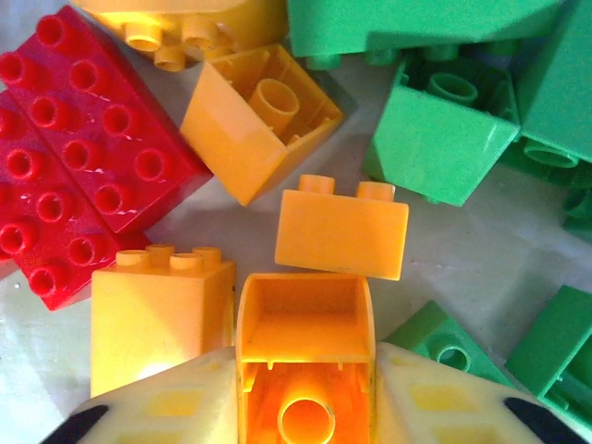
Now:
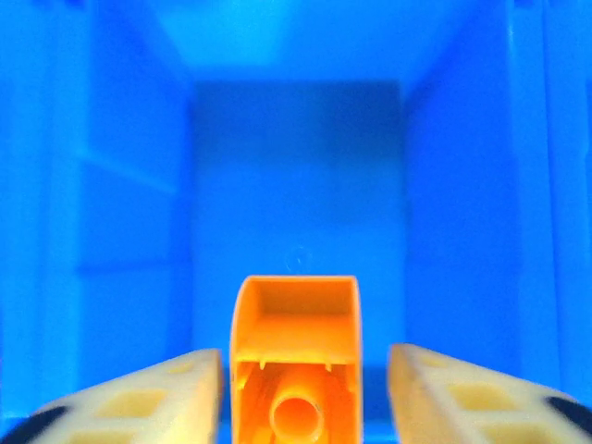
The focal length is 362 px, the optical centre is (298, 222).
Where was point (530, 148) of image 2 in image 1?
out of view
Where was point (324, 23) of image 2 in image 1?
out of view
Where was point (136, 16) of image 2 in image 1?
out of view
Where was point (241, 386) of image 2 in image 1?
moved
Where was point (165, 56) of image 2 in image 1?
out of view
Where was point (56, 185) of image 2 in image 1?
out of view
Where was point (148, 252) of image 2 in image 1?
out of view
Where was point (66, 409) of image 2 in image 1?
on the gripper
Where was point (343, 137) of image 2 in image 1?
out of view
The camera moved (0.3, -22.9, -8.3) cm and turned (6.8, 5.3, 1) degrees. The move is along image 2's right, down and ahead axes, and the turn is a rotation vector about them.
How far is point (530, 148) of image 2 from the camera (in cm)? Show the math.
Match in image 1: out of view, so can't triangulate
Estimated depth ≈ 10.9 cm
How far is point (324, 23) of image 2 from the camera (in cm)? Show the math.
Match in image 1: out of view, so can't triangulate
Estimated depth ≈ 16.7 cm
